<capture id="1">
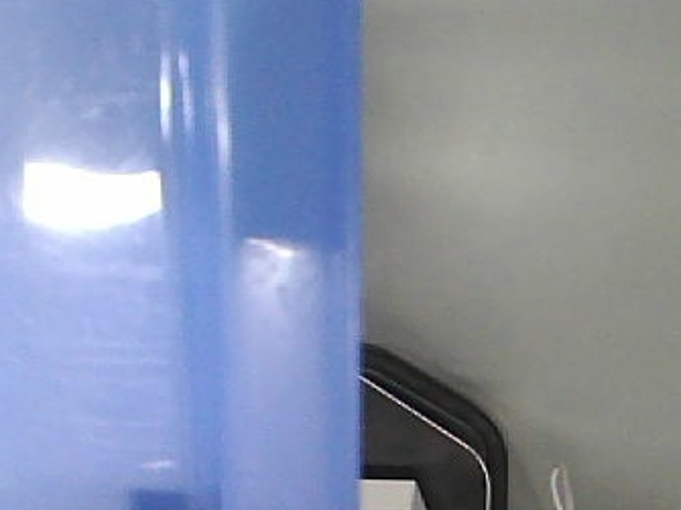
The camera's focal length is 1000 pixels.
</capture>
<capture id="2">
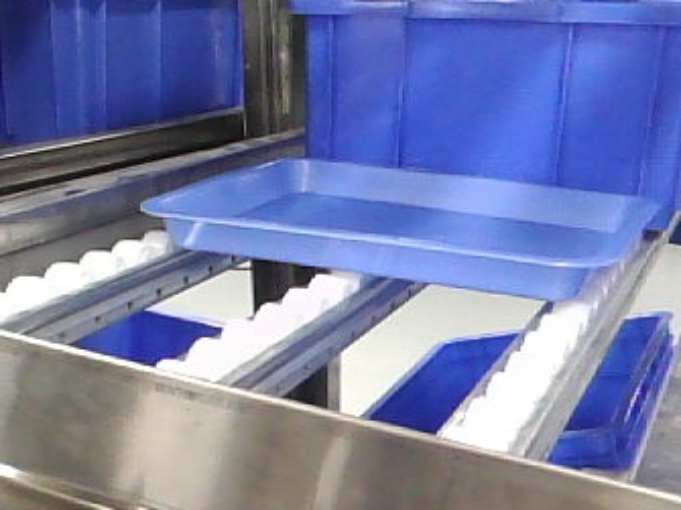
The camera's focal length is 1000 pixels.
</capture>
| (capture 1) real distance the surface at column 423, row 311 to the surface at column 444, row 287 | 5.9 centimetres |
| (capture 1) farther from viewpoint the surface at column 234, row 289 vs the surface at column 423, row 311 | the surface at column 423, row 311 |
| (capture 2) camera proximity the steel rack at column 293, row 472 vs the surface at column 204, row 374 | the steel rack at column 293, row 472 |
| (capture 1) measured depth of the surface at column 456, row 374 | 119.3 centimetres |
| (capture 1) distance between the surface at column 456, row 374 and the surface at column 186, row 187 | 107.9 centimetres |
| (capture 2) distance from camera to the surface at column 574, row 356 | 54.8 centimetres |
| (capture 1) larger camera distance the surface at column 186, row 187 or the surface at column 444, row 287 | the surface at column 444, row 287 |
